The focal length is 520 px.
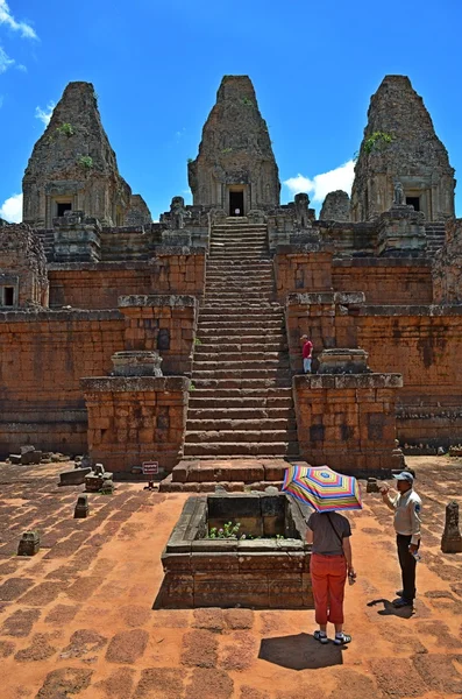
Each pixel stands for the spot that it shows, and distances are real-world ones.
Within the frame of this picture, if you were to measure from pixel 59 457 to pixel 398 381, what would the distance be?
6.51 meters

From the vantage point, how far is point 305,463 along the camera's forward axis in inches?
304

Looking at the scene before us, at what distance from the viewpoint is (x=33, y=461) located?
9.93 m

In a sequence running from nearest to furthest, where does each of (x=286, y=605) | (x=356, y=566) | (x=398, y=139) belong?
(x=286, y=605), (x=356, y=566), (x=398, y=139)

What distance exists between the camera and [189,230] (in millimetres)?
16234

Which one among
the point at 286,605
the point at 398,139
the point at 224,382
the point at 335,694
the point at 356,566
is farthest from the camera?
the point at 398,139

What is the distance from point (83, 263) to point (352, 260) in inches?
295

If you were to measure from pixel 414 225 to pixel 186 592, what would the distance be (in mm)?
15490

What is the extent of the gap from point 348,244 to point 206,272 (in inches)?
241

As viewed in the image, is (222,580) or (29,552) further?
(29,552)

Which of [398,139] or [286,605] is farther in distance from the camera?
[398,139]

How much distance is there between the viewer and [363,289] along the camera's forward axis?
14188mm

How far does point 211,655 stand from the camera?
10.8 feet

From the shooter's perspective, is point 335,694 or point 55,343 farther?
point 55,343

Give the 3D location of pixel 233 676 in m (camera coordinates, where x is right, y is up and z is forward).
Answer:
(0.01, -1.94, 3.09)

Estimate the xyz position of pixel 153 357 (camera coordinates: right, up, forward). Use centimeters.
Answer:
(-137, -13, 912)

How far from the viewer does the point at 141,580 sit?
4.47 metres

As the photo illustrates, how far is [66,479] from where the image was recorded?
7891 millimetres

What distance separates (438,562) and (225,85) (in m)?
32.8

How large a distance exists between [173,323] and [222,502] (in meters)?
5.23

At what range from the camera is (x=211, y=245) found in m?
16.3

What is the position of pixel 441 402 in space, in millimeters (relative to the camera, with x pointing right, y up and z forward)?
(4494, -1130, 11055)

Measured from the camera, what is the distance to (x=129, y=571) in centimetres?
466
